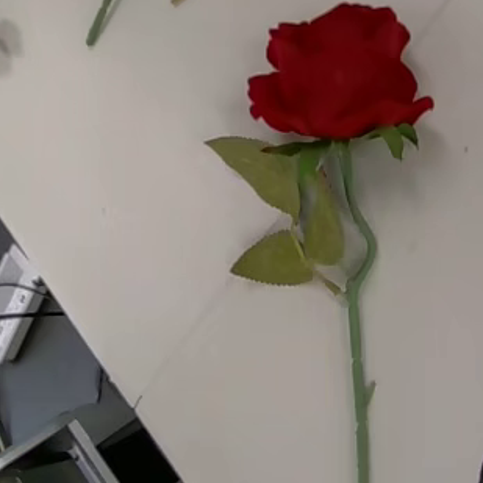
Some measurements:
Prompt: right or left: to end up in the horizontal centre of the frame, which way does the red flower at column 344, row 72 move?
Response: left

Prompt: Is the red flower at column 344, row 72 narrow enough for a 20 cm grip?
Response: yes

